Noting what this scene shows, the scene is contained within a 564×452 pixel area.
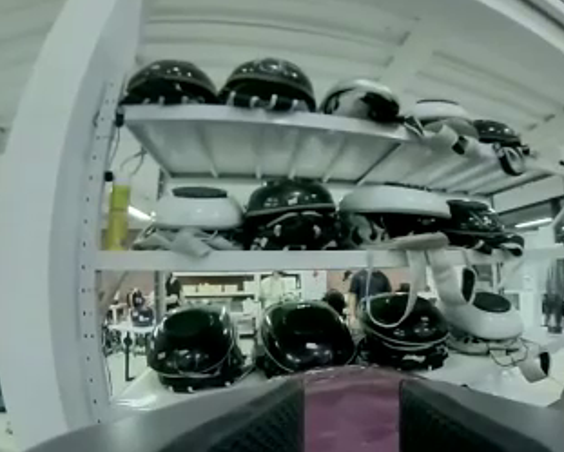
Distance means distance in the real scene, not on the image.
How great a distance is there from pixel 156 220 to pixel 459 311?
113.6 centimetres

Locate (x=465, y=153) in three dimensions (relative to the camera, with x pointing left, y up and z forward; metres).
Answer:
(-0.593, 0.255, 0.766)

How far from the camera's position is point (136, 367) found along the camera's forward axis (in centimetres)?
359.0

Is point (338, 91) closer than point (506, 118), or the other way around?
point (338, 91)

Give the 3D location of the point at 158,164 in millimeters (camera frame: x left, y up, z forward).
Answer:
(538, 266, 1188)

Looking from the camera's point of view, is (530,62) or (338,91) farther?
(530,62)

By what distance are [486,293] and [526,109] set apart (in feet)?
7.37

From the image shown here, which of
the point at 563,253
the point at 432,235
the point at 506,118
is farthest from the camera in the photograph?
the point at 506,118

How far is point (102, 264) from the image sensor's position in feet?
2.29

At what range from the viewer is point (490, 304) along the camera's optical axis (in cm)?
87.2

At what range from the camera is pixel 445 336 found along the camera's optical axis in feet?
2.58

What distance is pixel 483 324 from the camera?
0.81 meters

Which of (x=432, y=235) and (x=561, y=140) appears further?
(x=561, y=140)

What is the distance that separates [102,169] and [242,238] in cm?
45.0

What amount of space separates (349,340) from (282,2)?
1.78m

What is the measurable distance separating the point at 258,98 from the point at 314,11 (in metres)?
1.16

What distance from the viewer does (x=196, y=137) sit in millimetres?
942

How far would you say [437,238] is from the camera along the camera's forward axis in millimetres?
731

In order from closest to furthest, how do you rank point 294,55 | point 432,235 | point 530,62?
point 432,235
point 530,62
point 294,55

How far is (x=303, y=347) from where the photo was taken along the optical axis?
0.79 metres

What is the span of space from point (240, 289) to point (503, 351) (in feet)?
16.15

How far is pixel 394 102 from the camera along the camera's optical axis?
30.69 inches

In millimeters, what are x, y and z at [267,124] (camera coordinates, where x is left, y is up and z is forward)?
(49, 299, 804)
